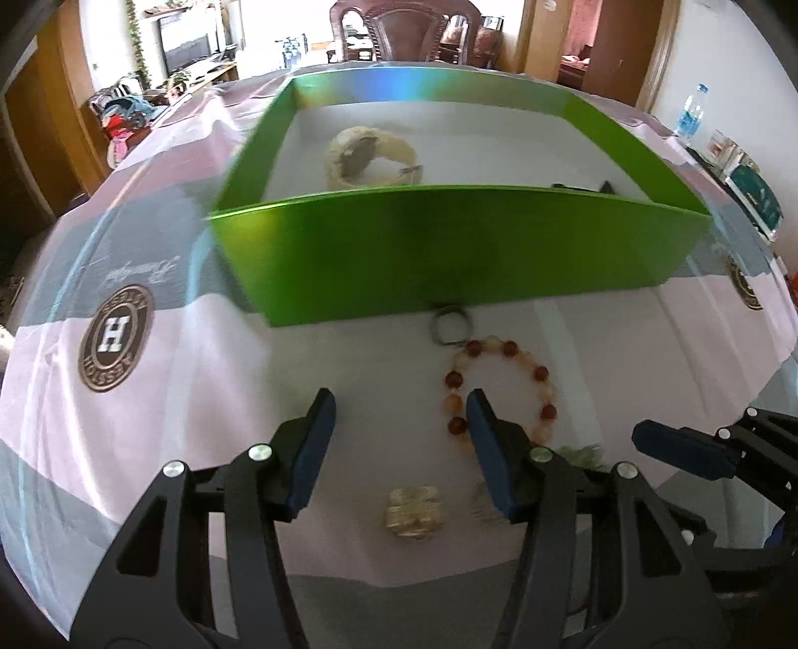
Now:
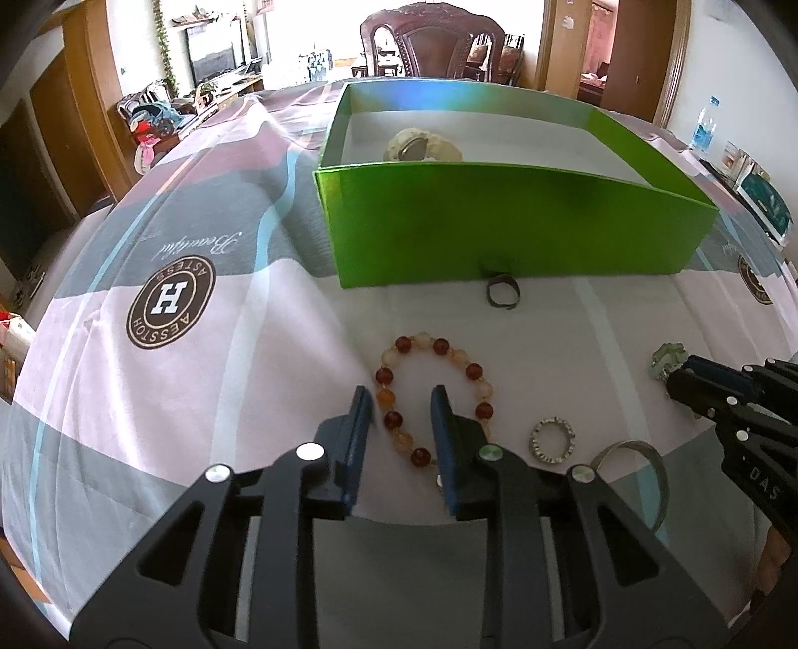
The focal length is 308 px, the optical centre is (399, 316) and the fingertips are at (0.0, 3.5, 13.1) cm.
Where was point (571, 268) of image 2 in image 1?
[536, 291]
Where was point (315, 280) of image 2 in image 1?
[245, 317]
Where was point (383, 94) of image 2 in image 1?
[333, 86]
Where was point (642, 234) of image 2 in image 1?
[623, 253]
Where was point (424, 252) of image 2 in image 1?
[352, 291]
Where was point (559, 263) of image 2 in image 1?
[520, 287]
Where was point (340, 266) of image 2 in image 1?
[261, 306]
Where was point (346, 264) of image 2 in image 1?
[268, 304]
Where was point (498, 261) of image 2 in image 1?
[444, 291]
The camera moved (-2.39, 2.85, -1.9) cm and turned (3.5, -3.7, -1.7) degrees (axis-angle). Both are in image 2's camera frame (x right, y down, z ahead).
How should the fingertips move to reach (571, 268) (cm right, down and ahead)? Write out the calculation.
Match in image 1: (536, 291)
Lens distortion: too large to triangulate
Depth ≈ 16.8 cm
Right of the camera ≈ 10.7 cm
Down from the camera ≈ -3.0 cm
From the fingertips = (right, down, depth) − fingertips = (10.7, -3.0, 16.8) − (0.0, 3.5, 13.1) = (10.7, -6.5, 3.7) cm
Is that point where the fingertips would close? no
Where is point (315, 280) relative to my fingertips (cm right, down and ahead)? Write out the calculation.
Match in image 1: (245, 317)
Lens distortion: small
With the camera's turn undone = (245, 317) rotated by (-3.5, 3.7, 1.7) degrees = (269, 331)
Parallax in y = 331 − 280 = 51 px
Pixels from centre = 331 − 316 = 15 px
Depth = (focal length × move down − pixels from centre × move ahead) ÷ parallax = (308 × 2.85 − 15 × (-1.9)) ÷ 51 = (877.8 − (-28.5)) ÷ 51 = 906.3 ÷ 51 = 17.8 cm
Right of the camera ≈ -5.0 cm
Down from the camera ≈ -2.2 cm
From the fingertips = (right, down, depth) − fingertips = (-5.0, -2.2, 17.8) − (0.0, 3.5, 13.1) = (-5.0, -5.7, 4.7) cm
Is that point where the fingertips would close? no
